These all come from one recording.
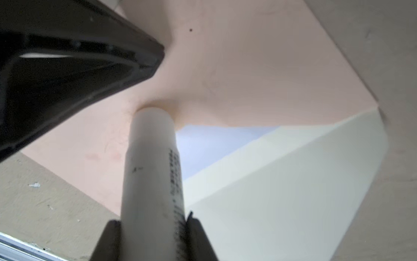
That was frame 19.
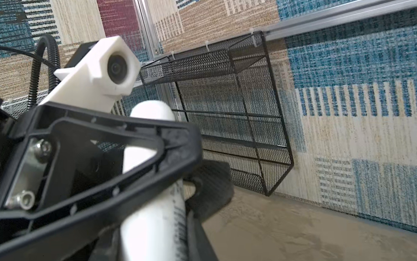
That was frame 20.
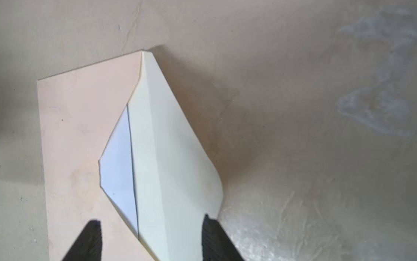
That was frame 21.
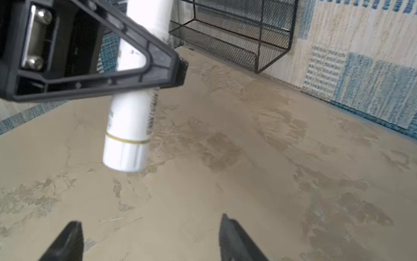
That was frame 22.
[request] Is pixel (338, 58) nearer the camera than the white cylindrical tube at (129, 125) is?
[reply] No
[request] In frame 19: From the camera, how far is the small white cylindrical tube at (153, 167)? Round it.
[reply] 10 cm
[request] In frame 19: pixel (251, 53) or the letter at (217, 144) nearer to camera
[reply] Pixel (251, 53)
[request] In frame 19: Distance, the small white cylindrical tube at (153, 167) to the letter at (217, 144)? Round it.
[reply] 5 cm
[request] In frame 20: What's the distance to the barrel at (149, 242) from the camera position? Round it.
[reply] 8 cm
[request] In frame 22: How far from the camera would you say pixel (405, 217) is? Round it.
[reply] 44 cm
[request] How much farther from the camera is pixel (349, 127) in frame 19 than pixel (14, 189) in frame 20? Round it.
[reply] 5 cm
